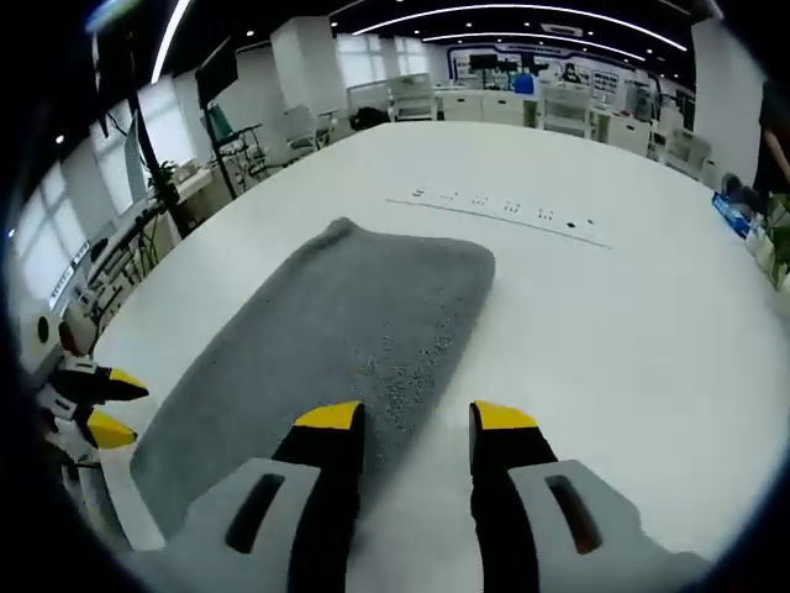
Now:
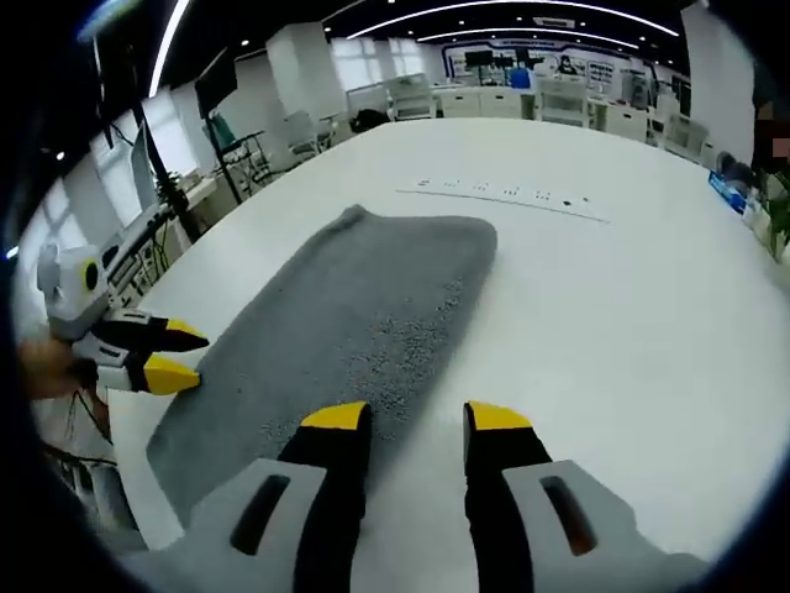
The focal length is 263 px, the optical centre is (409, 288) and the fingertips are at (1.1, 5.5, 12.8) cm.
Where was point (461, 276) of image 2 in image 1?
[456, 301]
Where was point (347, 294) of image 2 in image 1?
[336, 313]
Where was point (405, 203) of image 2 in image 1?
[398, 215]
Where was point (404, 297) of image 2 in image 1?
[396, 318]
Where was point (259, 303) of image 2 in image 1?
[245, 314]
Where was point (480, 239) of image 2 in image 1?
[477, 264]
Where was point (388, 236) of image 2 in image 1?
[377, 255]
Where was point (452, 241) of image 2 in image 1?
[446, 265]
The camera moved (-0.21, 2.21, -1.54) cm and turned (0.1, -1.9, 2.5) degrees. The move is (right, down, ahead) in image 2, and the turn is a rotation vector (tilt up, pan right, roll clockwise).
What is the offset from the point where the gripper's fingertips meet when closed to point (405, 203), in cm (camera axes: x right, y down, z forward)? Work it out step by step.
In image 1: (398, 215)
Lens distortion: too large to triangulate
Depth by eye ≈ 32.8 cm
Right of the camera ≈ -0.5 cm
Down from the camera ≈ -11.0 cm
From the fingertips = (right, down, depth) - fingertips = (-0.5, -11.0, 32.8) - (1.1, 5.5, 12.8) = (-1.6, -16.5, 20.0) cm
Would the fingertips close on that exact spot? no
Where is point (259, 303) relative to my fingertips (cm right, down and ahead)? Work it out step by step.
In image 1: (245, 314)
Lens distortion: too large to triangulate
Depth by eye ≈ 21.3 cm
Right of the camera ≈ -13.7 cm
Down from the camera ≈ 1.4 cm
From the fingertips = (right, down, depth) - fingertips = (-13.7, 1.4, 21.3) - (1.1, 5.5, 12.8) = (-14.8, -4.1, 8.5) cm
Would the fingertips close on that exact spot? no
